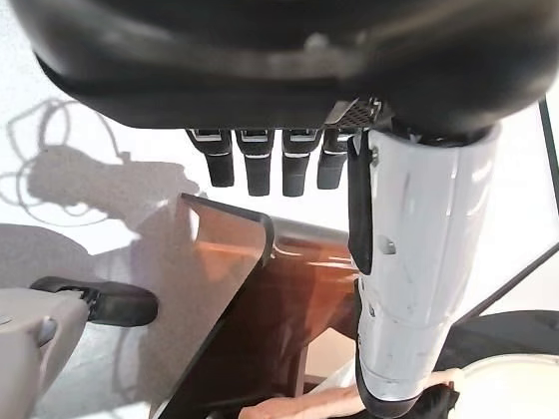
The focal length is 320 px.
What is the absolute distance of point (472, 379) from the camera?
0.432 metres

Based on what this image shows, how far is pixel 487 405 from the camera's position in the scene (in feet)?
1.392

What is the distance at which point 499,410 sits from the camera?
41.8 cm

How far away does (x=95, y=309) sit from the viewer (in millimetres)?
489

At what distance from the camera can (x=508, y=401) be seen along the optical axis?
0.415 meters

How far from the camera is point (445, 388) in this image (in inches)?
12.76

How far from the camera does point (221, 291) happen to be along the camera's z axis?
2.081 feet

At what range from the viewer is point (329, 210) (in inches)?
30.67
